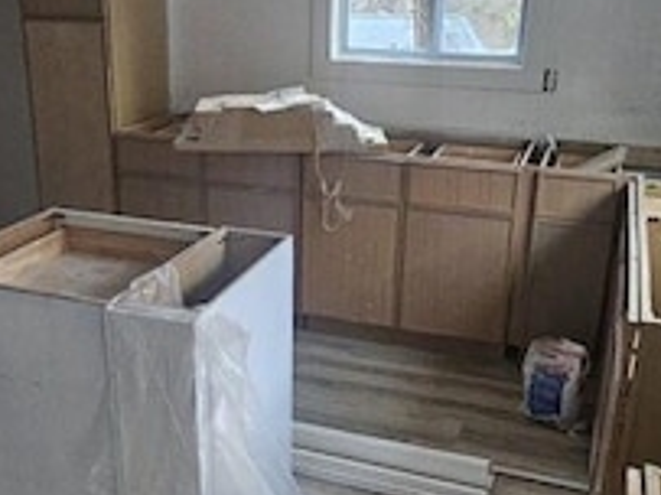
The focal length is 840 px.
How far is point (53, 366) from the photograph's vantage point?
1.89m

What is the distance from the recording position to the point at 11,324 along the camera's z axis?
1889 millimetres

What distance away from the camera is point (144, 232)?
7.66 feet

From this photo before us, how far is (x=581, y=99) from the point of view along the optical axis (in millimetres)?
3609

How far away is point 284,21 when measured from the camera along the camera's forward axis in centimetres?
385

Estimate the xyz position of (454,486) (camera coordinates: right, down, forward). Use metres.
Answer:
(0.37, 0.73, 2.56)

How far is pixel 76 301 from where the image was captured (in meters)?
1.83

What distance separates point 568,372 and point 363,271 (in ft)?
3.19

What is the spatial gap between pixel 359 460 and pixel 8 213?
293 cm

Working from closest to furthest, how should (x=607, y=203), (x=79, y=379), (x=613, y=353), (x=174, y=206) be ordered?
(x=79, y=379), (x=613, y=353), (x=607, y=203), (x=174, y=206)

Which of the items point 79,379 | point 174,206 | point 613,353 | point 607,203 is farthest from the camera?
point 174,206

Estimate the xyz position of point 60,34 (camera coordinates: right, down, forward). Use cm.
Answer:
(-122, -95, 369)

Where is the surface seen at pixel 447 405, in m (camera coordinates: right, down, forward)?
(0.42, 0.59, 3.13)

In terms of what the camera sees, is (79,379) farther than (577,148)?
No

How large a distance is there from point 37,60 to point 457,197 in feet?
6.55

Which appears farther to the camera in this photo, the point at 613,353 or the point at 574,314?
the point at 574,314

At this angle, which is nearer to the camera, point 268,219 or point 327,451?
point 327,451

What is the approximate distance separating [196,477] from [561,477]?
134 centimetres

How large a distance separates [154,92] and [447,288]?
1704 mm

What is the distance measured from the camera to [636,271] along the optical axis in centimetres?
232

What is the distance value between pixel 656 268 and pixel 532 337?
30.9 inches

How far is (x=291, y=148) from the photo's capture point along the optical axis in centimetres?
337

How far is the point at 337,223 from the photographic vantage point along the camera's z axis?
3.52m
